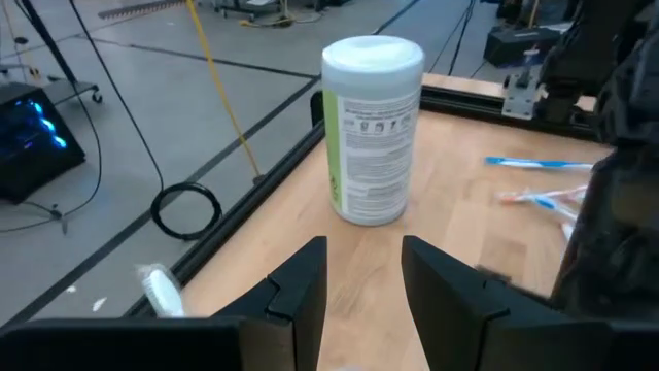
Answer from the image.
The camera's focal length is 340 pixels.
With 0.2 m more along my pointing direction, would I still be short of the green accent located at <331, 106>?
yep

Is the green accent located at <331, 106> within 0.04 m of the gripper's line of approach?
yep

